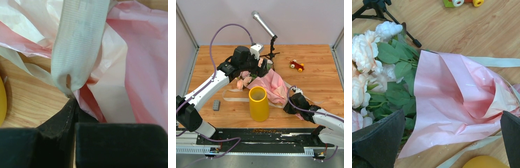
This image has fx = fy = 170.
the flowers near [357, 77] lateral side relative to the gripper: left
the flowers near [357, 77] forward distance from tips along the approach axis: 14.2 cm
